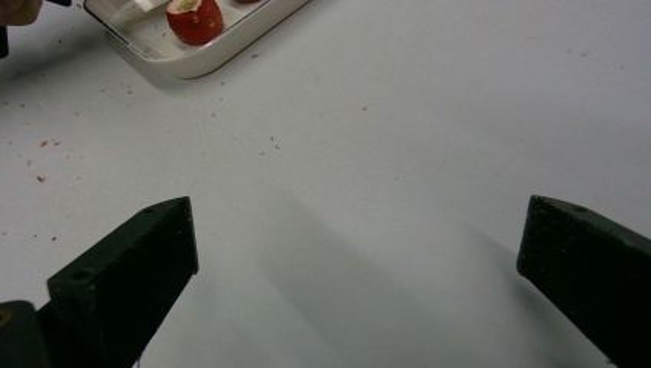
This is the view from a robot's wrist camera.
### How far into the scene is the surface at (450, 312), counting from the camera? A rough figure will do. Say it as you would aloud.
Four inches

### Looking at this photo, what's the depth of the surface at (367, 91)? A rough figure will do. Say it as you would aloud.
Six inches

### quick check: the surface at (215, 85) or the surface at (591, 123) closer to cam?
The surface at (591, 123)

